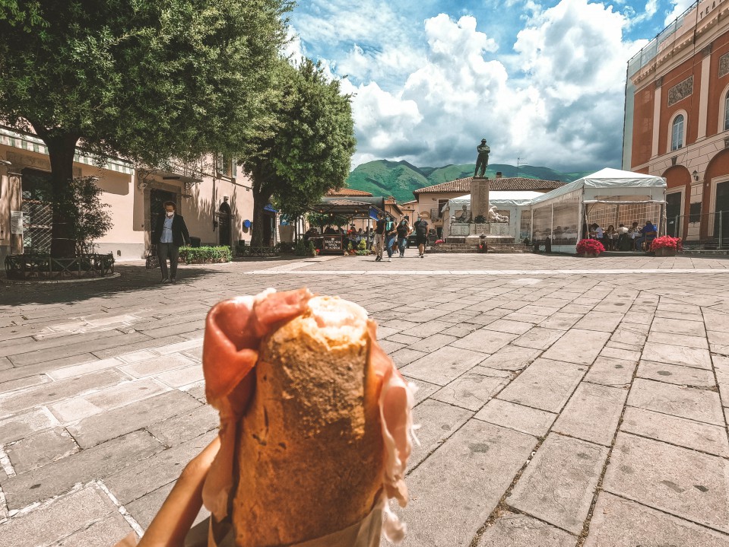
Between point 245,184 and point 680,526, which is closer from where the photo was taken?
point 680,526

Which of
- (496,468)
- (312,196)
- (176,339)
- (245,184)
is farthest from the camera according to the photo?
(245,184)

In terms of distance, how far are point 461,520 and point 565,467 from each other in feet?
1.84

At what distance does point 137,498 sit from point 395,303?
13.4ft

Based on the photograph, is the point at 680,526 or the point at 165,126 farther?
the point at 165,126

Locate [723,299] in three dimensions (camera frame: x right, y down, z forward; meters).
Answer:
(4.69, 0.34, 4.97)

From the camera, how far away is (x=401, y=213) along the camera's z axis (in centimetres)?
5782

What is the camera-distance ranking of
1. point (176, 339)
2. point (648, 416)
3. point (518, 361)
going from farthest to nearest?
point (176, 339) → point (518, 361) → point (648, 416)

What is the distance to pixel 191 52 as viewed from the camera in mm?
6243

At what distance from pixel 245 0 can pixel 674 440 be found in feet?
28.7

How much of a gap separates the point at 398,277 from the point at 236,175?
1570 cm

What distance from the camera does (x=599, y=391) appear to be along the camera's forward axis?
2238 mm

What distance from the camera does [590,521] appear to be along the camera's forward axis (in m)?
1.25

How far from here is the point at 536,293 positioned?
587 centimetres

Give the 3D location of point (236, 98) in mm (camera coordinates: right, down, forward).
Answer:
(-2398, -3264, 7091)

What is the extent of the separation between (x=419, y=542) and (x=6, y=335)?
14.3 ft

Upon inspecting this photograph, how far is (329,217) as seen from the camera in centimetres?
2183

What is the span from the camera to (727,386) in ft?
7.50

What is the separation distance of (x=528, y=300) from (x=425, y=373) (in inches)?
130

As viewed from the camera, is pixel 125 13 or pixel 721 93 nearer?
pixel 125 13

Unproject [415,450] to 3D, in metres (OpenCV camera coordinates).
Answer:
(0.23, 0.79, 1.70)

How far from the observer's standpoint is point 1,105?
5463 millimetres

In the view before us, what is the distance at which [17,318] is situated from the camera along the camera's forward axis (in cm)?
436
